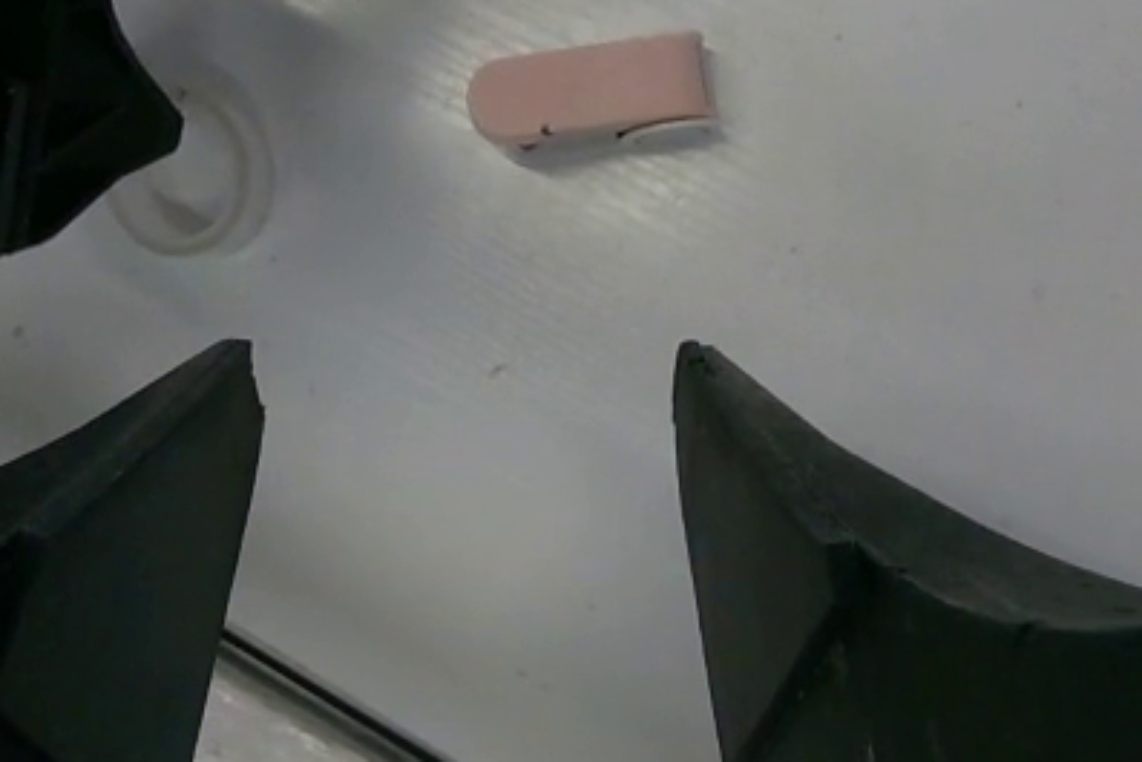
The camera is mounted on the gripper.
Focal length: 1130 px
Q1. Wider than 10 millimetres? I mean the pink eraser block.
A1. yes

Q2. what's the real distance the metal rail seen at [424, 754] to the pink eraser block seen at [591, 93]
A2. around 200 millimetres

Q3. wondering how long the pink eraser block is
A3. around 66 millimetres

